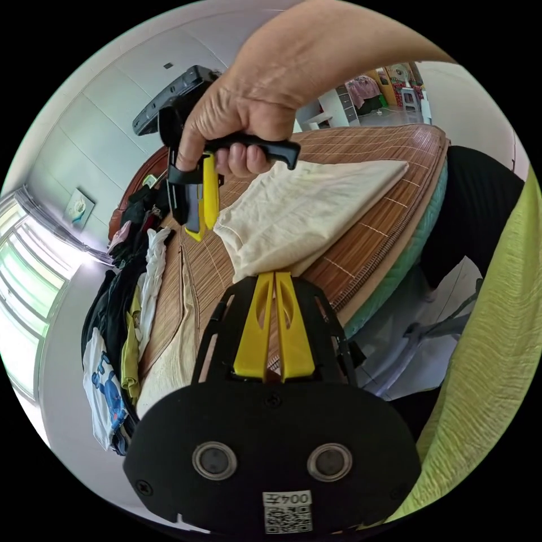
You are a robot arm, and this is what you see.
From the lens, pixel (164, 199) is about 167.9 centimetres away.
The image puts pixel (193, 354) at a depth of 28.1 centimetres.
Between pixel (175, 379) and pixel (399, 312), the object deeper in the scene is pixel (399, 312).
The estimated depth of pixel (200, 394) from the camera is 4.5 centimetres.
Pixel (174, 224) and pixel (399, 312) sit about 172.7 centimetres from each other.
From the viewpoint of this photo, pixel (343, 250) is 22.5 centimetres away.
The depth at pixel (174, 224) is 110.3 centimetres.
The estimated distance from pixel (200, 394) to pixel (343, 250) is 23.8 centimetres.
